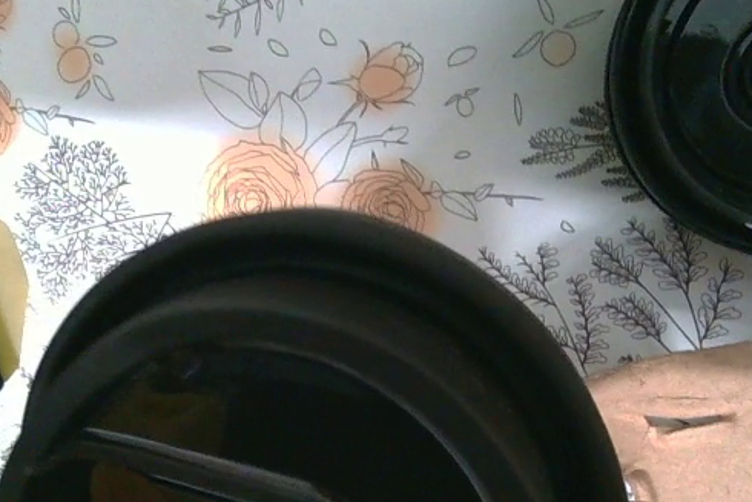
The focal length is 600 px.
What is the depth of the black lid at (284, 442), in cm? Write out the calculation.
Real size ≈ 7.6 cm
Edge pixels: (17, 442), (610, 442)
Size in the image = 610 - 17 = 593 px
Distance from the camera = focal length × real size / size in the image = 600 × 7.6 / 593 = 7.7 cm
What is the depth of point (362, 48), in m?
0.176
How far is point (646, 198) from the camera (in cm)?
16.4
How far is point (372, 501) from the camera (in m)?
0.072
